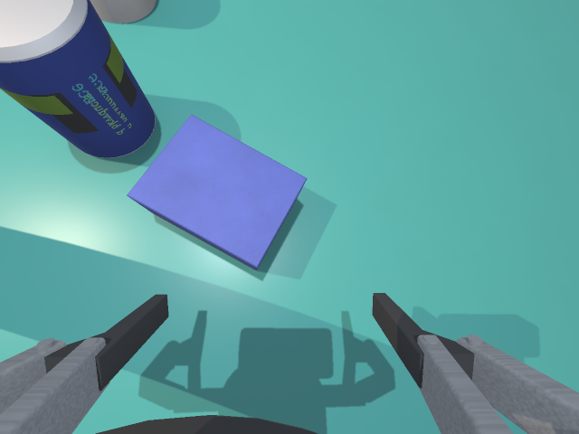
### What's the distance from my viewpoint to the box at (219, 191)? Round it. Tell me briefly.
The box at (219, 191) is at a depth of 18 centimeters.

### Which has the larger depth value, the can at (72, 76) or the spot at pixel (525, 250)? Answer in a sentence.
For the can at (72, 76) versus the spot at pixel (525, 250), the deeper object is the spot at pixel (525, 250).

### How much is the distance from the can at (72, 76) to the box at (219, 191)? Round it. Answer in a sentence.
The distance from the can at (72, 76) to the box at (219, 191) is 11 centimeters.

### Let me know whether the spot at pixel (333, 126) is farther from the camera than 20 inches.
No

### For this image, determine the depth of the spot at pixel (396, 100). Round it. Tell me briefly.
The spot at pixel (396, 100) sits 29 centimeters from the camera.

